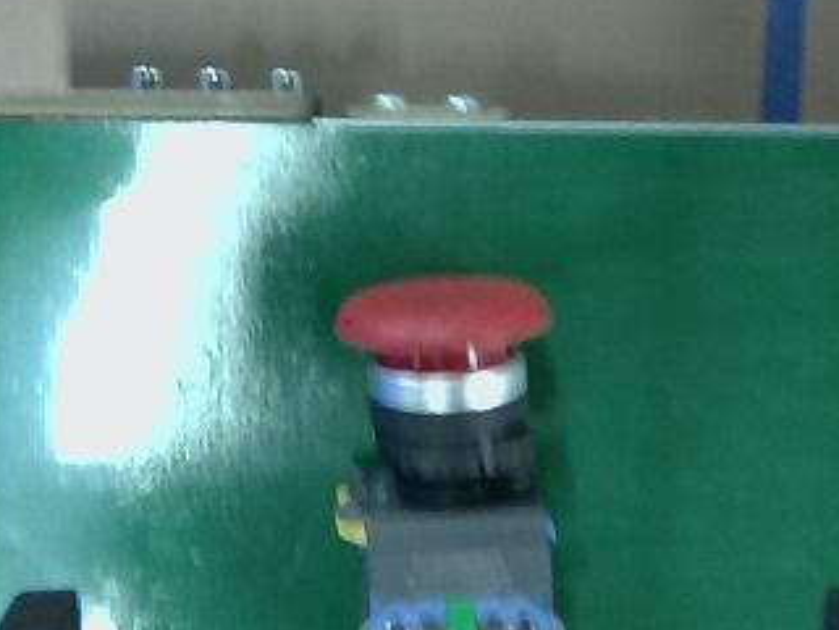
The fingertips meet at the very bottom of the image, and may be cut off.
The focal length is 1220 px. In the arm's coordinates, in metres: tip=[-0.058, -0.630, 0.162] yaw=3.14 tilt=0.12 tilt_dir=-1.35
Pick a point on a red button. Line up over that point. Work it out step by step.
Red button: at (447, 460)
Going straight down, the gripper lands at: (446, 473)
Offset right in the image: about 0.000 m
Offset up in the image: about 0.003 m
Image right, in the arm's axes = (cos(yaw), sin(yaw)) = (cos(3.14), sin(3.14)) = (-1.000, 0.002)
Image up, in the arm's axes = (-sin(yaw), cos(yaw)) = (-0.002, -1.000)
Move = offset right * image right + offset up * image up = 0.000 * (-1.000, 0.002) + 0.003 * (-0.002, -1.000) = (0.000, -0.003) m
Goal = tip + move = (-0.058, -0.630) + (0.000, -0.003) = (-0.058, -0.633) m
Length of the move = sqrt(0.000^2 + (-0.003)^2) = 0.003 m
Lined up before the move (within 0.02 m)? 0.003 < 0.02, so yes
